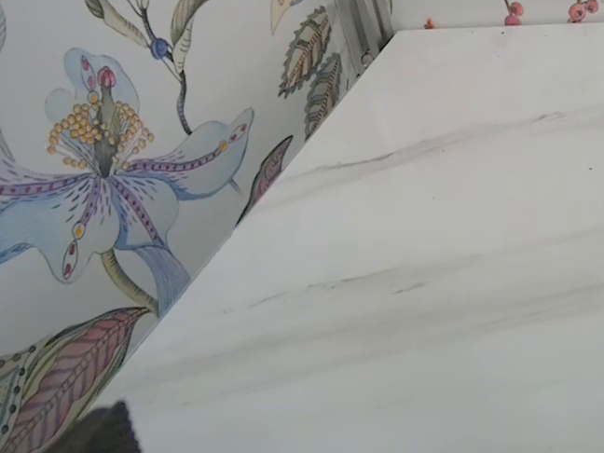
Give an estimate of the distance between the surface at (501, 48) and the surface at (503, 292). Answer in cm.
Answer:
My estimate is 21.9 centimeters.
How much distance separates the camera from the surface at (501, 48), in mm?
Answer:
It's about 429 millimeters away.
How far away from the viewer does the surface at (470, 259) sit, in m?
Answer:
I'd say 0.297 meters.
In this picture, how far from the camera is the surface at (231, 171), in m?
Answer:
I'd say 0.471 meters.
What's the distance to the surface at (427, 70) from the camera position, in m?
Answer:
Its depth is about 0.443 meters.
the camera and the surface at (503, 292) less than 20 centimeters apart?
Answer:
No.
